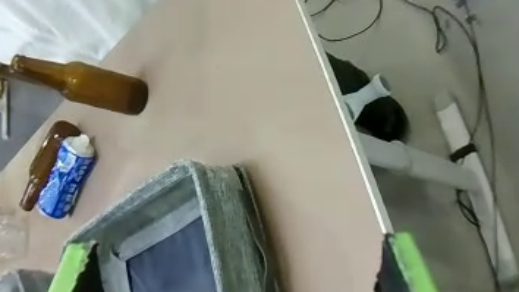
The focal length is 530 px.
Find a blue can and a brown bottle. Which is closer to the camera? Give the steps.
Blue can: pixel (75, 160), depth ≈ 77.1 cm
Brown bottle: pixel (85, 84), depth ≈ 66.9 cm
Depths: 66.9 < 77.1
Answer: brown bottle
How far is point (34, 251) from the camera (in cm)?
89.3
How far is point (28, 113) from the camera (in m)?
3.116
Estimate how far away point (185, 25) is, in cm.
70.2
